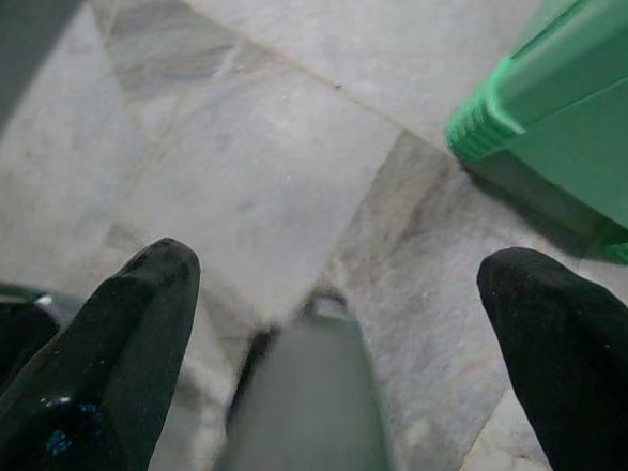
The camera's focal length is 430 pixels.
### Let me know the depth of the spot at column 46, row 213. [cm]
65.1

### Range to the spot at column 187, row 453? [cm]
62.9

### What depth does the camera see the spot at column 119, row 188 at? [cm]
64.3

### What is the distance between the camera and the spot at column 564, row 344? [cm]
7.2

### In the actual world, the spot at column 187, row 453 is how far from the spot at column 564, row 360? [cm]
67.0

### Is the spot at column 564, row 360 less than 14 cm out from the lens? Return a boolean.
true

